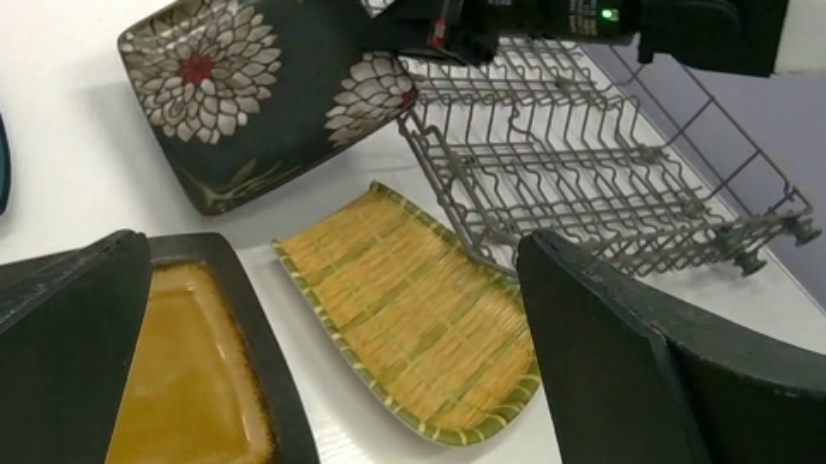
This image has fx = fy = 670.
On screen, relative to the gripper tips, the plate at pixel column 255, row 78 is higher.
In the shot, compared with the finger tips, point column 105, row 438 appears lower.
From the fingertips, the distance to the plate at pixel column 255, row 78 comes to 0.377 m.
